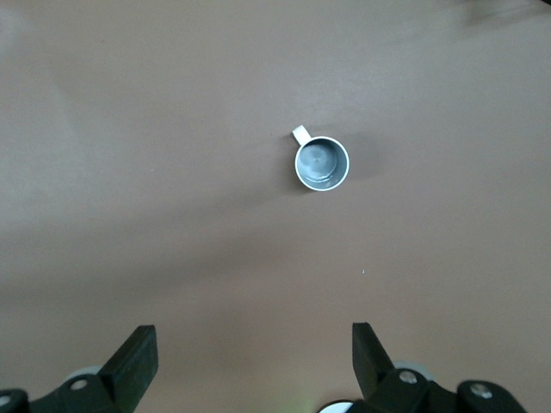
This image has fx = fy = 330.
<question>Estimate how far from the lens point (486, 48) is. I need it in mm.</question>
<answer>It's 549 mm away.</answer>
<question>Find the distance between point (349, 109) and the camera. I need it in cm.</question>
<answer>It's roughly 57.9 cm from the lens.</answer>
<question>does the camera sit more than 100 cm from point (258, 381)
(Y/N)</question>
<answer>N</answer>
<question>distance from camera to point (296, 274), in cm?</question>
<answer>64.5 cm.</answer>
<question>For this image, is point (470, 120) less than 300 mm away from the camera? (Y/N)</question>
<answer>N</answer>
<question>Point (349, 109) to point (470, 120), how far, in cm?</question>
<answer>Roughly 21.0 cm.</answer>
